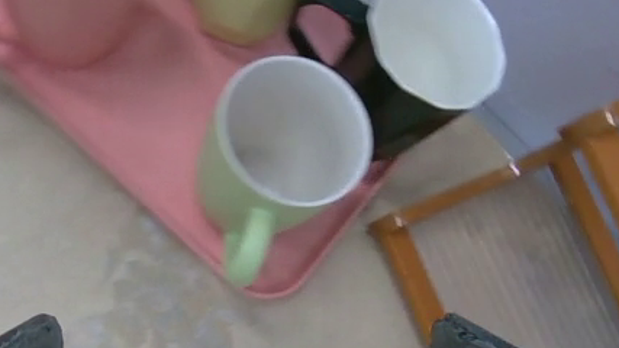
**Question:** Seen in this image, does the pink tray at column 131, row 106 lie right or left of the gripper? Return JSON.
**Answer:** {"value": "left"}

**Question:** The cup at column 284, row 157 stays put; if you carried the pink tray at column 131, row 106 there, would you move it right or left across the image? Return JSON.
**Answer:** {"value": "right"}

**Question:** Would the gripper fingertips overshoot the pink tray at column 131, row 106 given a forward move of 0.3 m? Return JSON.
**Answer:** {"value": true}

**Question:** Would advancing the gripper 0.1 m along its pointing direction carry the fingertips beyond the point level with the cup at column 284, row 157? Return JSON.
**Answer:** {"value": false}

